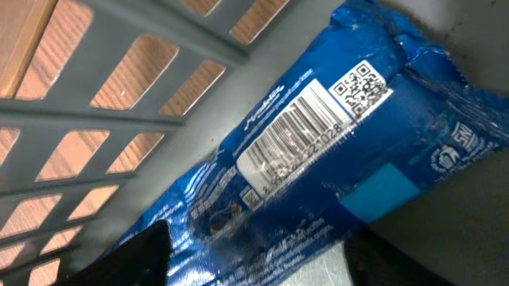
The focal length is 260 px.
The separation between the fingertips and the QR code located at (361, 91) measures 6 centimeters.
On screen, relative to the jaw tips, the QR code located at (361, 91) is higher.
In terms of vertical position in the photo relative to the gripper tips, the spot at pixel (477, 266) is further down.
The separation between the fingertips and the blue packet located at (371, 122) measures 6 centimeters.
